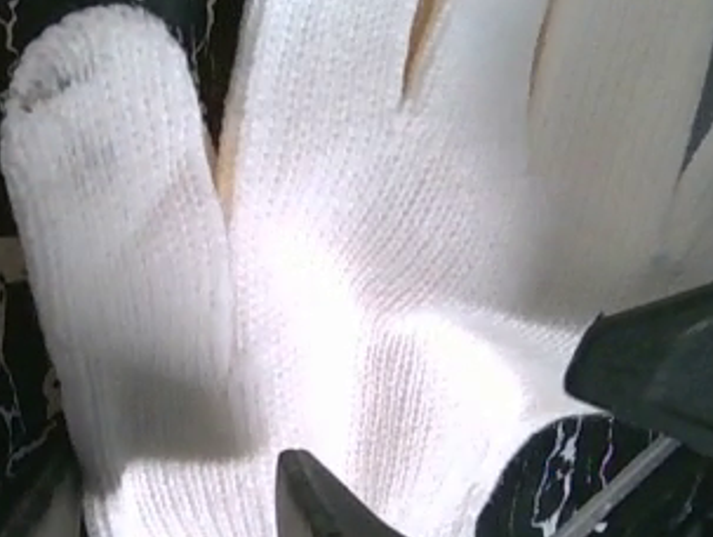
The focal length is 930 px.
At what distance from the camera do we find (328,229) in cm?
16.0

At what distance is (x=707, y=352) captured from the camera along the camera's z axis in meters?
0.150

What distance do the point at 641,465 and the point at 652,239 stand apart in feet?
0.698

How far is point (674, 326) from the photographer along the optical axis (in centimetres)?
15.0

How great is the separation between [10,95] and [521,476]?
0.218 metres

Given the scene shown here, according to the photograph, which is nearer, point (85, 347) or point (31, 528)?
point (31, 528)

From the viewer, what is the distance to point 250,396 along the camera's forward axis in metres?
0.153

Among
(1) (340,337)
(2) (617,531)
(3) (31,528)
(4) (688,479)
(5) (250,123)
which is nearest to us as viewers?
(3) (31,528)

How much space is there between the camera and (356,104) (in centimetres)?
15.6

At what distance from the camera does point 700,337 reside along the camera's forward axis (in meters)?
0.149

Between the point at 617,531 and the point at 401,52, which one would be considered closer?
the point at 401,52

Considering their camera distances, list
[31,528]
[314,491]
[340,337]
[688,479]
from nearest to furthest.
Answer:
1. [31,528]
2. [314,491]
3. [340,337]
4. [688,479]

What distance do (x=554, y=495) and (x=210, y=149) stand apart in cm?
21.3

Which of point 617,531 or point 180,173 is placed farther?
point 617,531

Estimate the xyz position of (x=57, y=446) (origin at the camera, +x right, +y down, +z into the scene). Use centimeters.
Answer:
(-4.5, 2.7, 13.5)

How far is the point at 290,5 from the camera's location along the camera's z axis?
14.2 cm

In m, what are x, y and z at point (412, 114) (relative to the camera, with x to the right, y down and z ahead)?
(0.009, -0.026, 0.166)

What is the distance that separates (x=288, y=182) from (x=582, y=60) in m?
0.075

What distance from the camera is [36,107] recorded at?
0.110 m

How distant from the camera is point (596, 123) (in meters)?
0.197

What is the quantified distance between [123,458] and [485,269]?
8.1 centimetres

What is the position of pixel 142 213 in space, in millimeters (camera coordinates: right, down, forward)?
(-30, -8, 127)
